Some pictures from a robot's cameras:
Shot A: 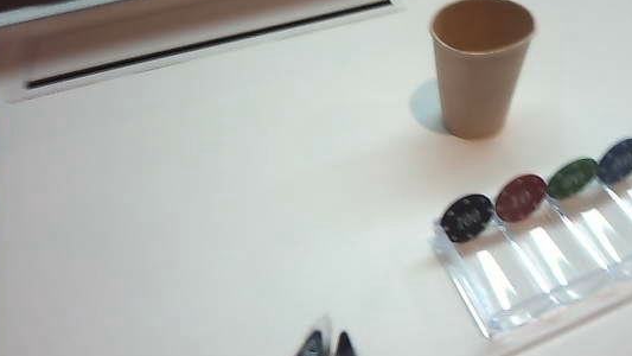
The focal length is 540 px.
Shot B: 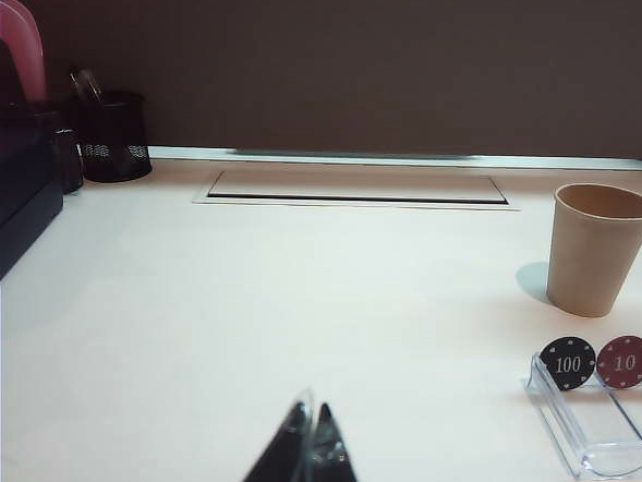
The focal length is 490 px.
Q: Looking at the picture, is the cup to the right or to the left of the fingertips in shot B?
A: right
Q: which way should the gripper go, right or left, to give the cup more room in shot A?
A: left
